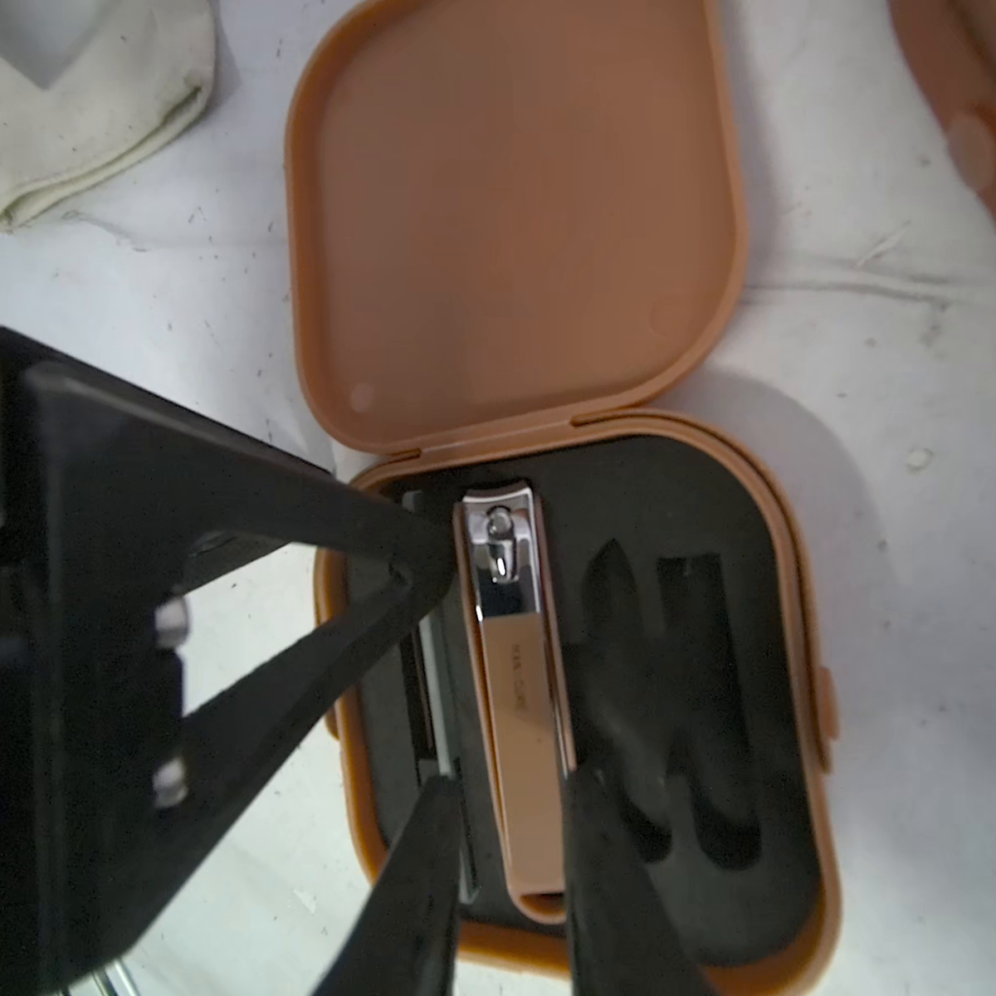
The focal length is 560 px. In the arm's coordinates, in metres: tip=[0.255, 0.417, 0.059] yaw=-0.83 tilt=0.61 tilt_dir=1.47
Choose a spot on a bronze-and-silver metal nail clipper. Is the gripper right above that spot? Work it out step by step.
Bronze-and-silver metal nail clipper: pixel (522, 682)
Where the gripper would land: (552, 751)
Error right in the image ≈ -0.006 m
Error up in the image ≈ 0.012 m
Image right, in the arm's axes = (cos(yaw), sin(yaw)) = (cos(-0.83), sin(-0.83)) = (0.675, -0.738)
Image up, in the arm's axes = (-sin(yaw), cos(yaw)) = (0.738, 0.675)
Move = error right × image right + error up × image up = -0.006 × (0.675, -0.738) + 0.012 × (0.738, 0.675) = (0.005, 0.013) m
New position = tip + move = (0.255, 0.417) + (0.005, 0.013) = (0.260, 0.430) m
Distance to move = √(0.005² + 0.013²) = 0.014 m
Lined up (within 0.02 m)? 0.014 < 0.02, so yes
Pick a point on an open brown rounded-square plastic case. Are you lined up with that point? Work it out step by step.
Open brown rounded-square plastic case: pixel (806, 603)
Where the gripper would land: (552, 751)
Error right in the image ≈ 0.045 m
Error up in the image ≈ 0.032 m
Image right, in the arm's axes = (cos(yaw), sin(yaw)) = (cos(-0.83), sin(-0.83)) = (0.675, -0.738)
Image up, in the arm's axes = (-sin(yaw), cos(yaw)) = (0.738, 0.675)
Move = error right × image right + error up × image up = 0.045 × (0.675, -0.738) + 0.032 × (0.738, 0.675) = (0.054, -0.012) m
New position = tip + move = (0.255, 0.417) + (0.054, -0.012) = (0.309, 0.405) m
Distance to move = √(0.054² + (-0.012)²) = 0.055 m
Lined up (within 0.02 m)? 0.055 ≥ 0.02, so no
